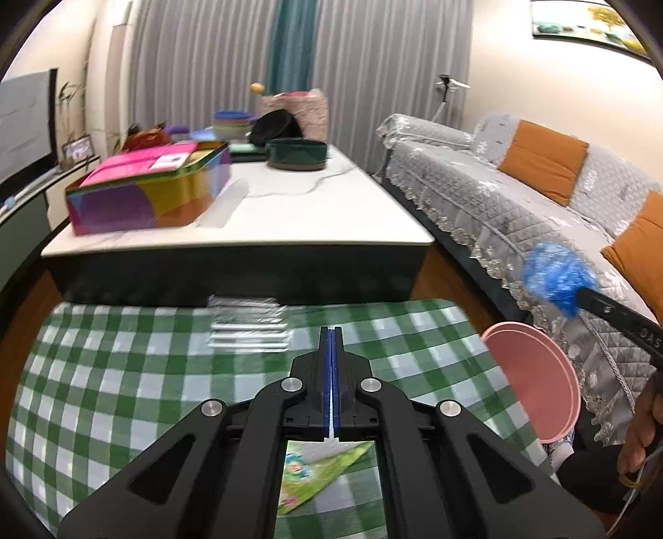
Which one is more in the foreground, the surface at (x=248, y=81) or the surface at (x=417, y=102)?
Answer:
The surface at (x=248, y=81).
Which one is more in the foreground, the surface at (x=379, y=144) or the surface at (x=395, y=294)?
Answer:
The surface at (x=395, y=294).
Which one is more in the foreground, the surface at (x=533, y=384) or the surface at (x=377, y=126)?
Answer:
The surface at (x=533, y=384).
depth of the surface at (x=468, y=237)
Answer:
0.88 m.
